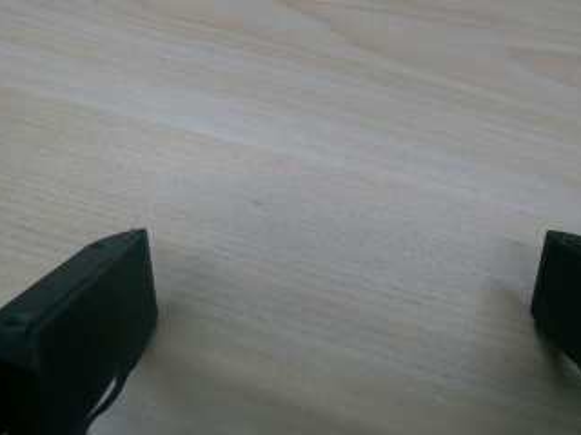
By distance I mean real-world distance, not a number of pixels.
- Between point (57, 263) and point (75, 249), how far is it?
- 0.6cm.
- Please compute the straight-line distance between point (505, 22) and point (327, 417).
- 14.9cm.
- Please identify which of point (75, 249) and point (258, 22) is nearest the camera.
- Point (75, 249).
